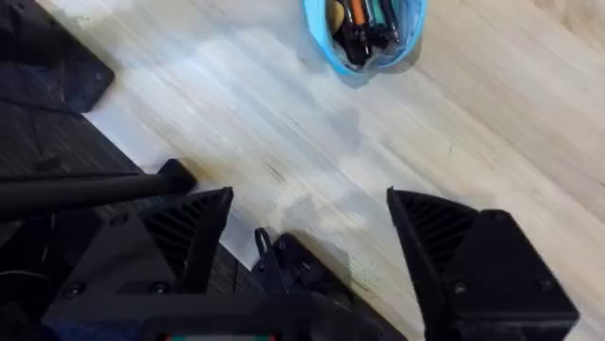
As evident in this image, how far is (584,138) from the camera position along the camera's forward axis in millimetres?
381

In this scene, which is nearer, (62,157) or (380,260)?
(380,260)

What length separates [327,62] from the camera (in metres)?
0.415

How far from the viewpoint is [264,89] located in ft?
1.394

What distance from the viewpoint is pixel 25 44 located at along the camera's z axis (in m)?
0.400

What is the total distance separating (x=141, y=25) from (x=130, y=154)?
167mm

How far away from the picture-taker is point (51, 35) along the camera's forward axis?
43.2cm

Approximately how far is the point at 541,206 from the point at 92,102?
55.7 cm

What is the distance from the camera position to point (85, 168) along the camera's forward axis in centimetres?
129.9

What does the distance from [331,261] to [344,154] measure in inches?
5.12

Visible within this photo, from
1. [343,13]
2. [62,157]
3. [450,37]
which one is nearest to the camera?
[343,13]

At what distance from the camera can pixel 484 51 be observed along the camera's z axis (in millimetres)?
393

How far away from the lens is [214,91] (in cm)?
43.3

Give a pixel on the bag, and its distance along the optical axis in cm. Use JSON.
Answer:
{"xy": [364, 34], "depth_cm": 37.6}

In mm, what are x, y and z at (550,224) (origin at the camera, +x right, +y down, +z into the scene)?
(273, 65, 387)

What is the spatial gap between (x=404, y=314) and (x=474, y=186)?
171mm

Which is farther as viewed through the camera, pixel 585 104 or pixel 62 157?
pixel 62 157

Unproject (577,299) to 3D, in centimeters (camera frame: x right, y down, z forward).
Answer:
(30.2, 15.0, 38.5)
